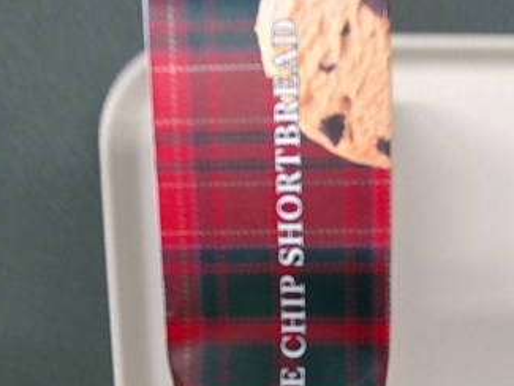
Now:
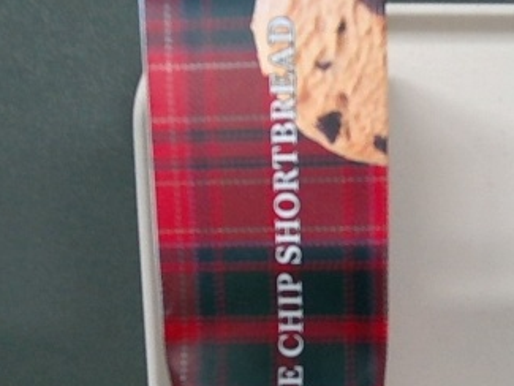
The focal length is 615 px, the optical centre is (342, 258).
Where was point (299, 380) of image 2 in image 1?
moved
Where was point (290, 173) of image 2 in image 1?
moved
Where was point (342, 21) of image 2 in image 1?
moved
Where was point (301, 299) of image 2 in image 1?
moved
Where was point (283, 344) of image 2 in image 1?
moved
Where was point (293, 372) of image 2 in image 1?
moved
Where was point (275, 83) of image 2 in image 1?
moved
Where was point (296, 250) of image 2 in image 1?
moved
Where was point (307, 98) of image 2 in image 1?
moved
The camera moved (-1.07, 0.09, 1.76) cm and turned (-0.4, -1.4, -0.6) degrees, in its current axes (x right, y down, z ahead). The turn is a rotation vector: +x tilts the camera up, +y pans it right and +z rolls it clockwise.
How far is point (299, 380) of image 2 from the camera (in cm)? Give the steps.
Match in image 1: it moved, so can't triangulate
Depth ~ 10.3 cm
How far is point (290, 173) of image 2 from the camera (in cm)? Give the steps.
Match in image 1: it moved, so can't triangulate
Depth ~ 9.8 cm
